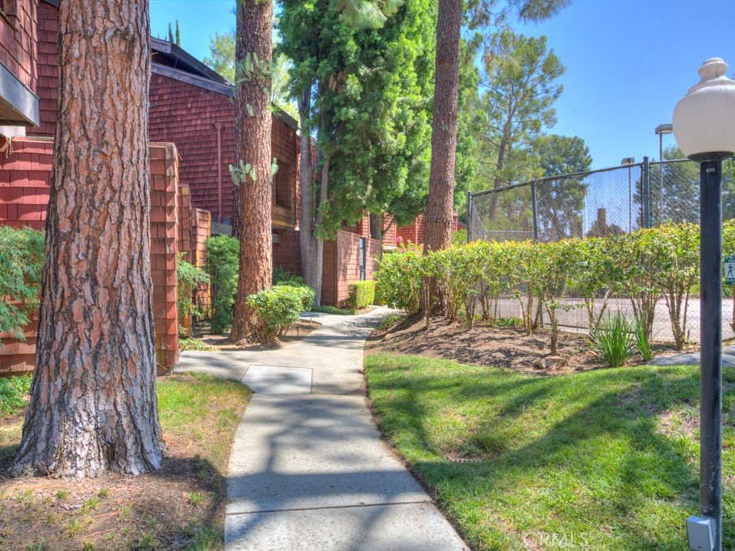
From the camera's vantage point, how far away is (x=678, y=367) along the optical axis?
4.76 metres

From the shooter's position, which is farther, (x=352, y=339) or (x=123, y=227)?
(x=352, y=339)

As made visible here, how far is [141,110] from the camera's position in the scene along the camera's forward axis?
3.51 metres

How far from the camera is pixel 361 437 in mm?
4696

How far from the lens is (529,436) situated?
13.9ft

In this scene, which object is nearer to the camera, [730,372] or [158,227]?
[730,372]

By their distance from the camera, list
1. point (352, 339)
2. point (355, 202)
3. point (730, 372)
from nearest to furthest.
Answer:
point (730, 372) < point (352, 339) < point (355, 202)

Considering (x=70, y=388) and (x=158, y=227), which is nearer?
(x=70, y=388)

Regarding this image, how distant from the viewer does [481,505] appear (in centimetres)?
331

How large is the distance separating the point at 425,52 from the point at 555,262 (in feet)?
44.2

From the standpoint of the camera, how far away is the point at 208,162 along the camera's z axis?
1392 cm

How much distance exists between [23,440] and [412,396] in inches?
144

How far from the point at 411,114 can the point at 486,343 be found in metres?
10.2

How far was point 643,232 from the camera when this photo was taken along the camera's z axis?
6204 millimetres

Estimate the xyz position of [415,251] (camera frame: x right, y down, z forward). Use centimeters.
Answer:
(93, -47, 980)

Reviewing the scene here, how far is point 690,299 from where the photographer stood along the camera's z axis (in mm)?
7783

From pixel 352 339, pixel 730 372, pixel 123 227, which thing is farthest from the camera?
pixel 352 339

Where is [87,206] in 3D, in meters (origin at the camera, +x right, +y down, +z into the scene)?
(-1.81, -0.45, 3.21)

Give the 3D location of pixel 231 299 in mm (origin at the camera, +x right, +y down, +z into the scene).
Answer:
(-2761, 489, 10140)

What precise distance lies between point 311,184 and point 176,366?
32.6 feet

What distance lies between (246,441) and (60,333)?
1.90m

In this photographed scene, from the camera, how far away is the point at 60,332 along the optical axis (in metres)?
3.15

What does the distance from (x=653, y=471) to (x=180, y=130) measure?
45.6ft
